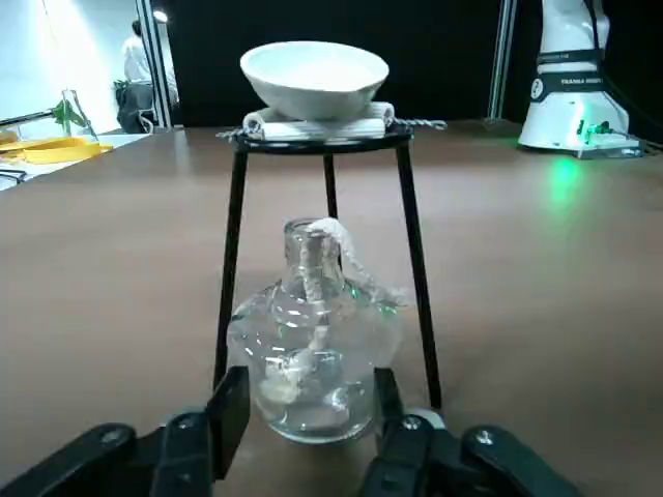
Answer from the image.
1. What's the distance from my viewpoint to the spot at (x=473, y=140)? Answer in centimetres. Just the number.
97.3
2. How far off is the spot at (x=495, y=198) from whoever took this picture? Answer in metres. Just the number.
0.521
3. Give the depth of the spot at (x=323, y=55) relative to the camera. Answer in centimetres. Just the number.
18.7
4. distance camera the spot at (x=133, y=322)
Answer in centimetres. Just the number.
27.1
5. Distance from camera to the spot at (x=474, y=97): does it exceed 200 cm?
No.
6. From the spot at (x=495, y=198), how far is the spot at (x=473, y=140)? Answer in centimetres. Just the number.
51.4
